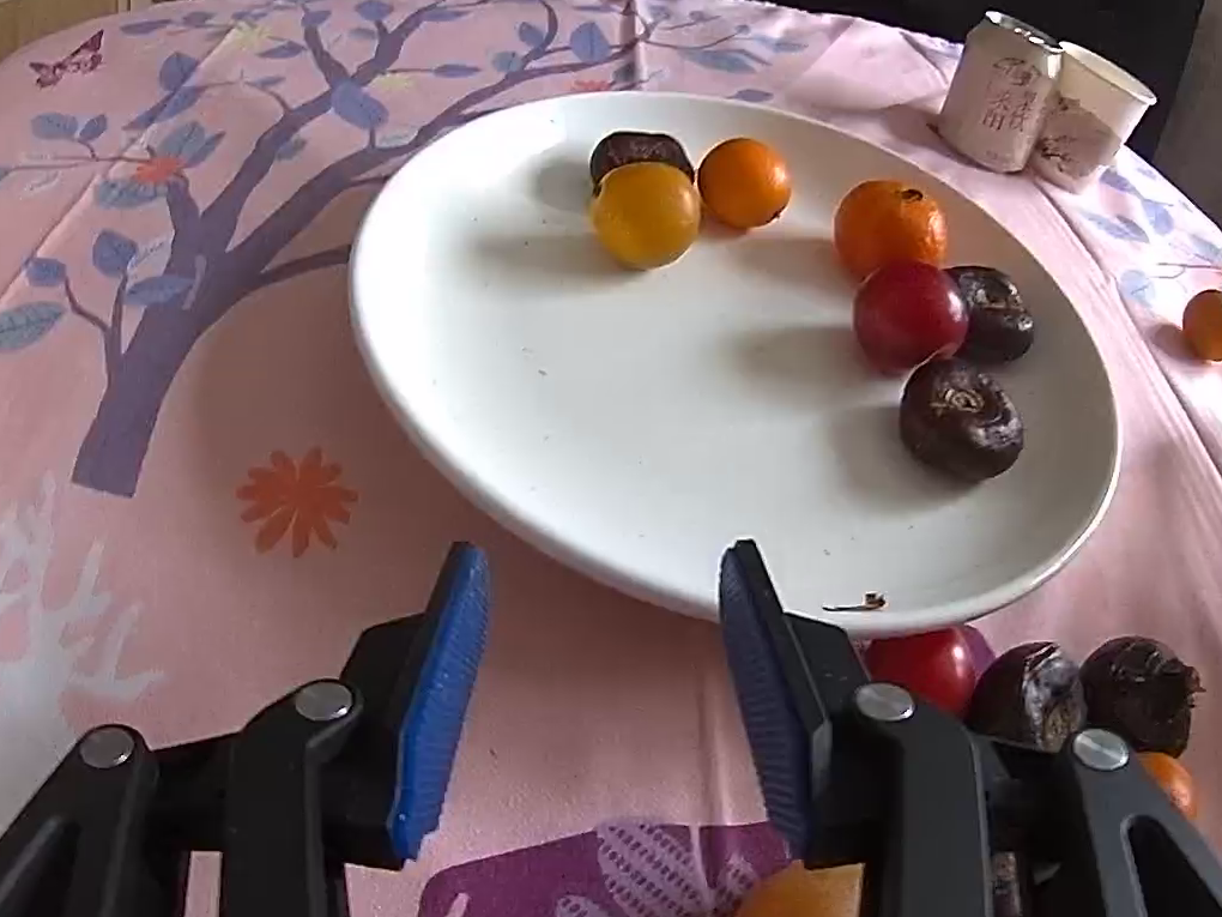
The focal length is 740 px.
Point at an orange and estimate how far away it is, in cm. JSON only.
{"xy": [742, 174], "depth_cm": 27.1}
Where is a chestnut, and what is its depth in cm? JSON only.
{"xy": [1002, 331], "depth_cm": 23.9}
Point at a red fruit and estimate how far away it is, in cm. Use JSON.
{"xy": [908, 314], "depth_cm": 22.1}
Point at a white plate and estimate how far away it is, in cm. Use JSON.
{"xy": [635, 422], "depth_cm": 21.1}
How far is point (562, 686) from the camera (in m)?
0.160
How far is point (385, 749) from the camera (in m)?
0.072
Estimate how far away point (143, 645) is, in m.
0.146
